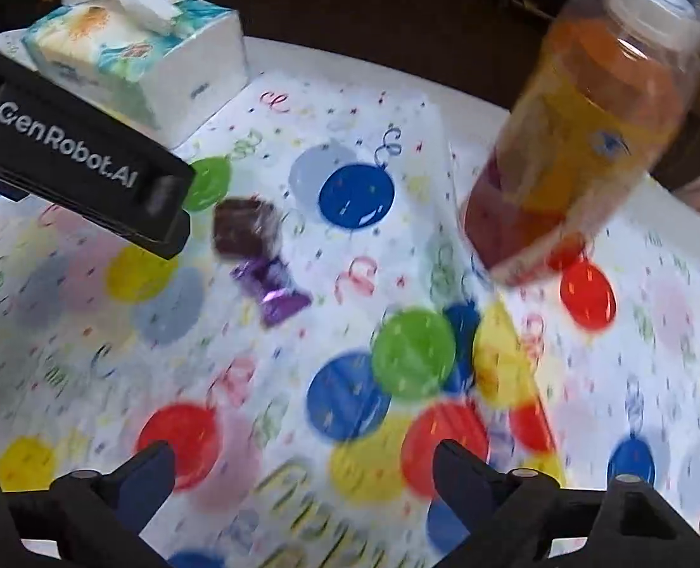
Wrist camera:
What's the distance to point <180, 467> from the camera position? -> 21.5 centimeters.
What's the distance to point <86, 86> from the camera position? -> 27.3 centimeters.
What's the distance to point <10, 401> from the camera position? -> 22.0 centimeters.
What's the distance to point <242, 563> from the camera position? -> 19.6 centimeters.
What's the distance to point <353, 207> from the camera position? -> 28.1 centimeters.
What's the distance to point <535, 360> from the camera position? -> 24.8 centimeters.
